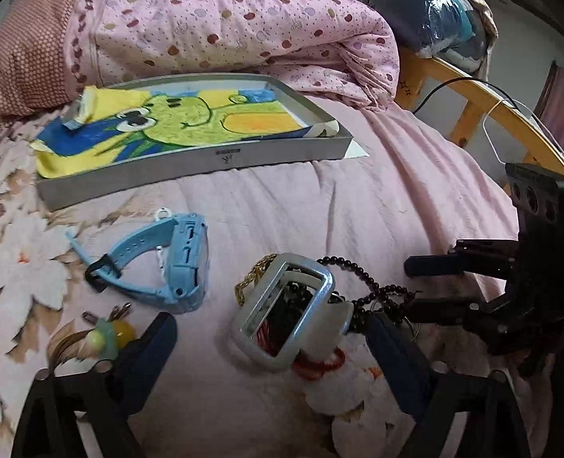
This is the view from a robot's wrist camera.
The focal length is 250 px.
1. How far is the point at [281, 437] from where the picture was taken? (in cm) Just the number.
9.2
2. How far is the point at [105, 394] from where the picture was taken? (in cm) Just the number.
4.4
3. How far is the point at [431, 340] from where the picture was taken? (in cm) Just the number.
14.9
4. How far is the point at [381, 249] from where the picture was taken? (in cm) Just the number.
20.6
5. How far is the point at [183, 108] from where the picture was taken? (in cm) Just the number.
30.8
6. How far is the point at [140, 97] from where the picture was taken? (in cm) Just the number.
30.2
